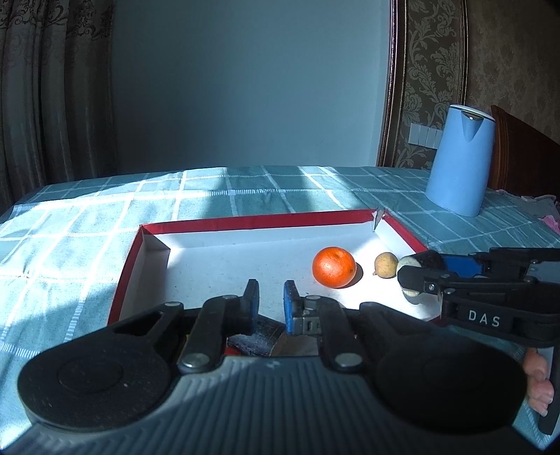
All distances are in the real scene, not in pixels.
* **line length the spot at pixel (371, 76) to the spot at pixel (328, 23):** 0.29 m
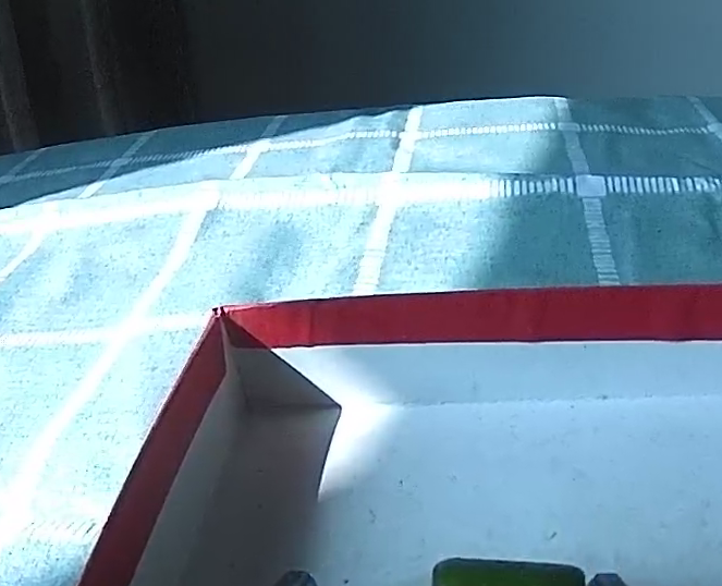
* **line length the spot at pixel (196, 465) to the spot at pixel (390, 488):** 0.05 m
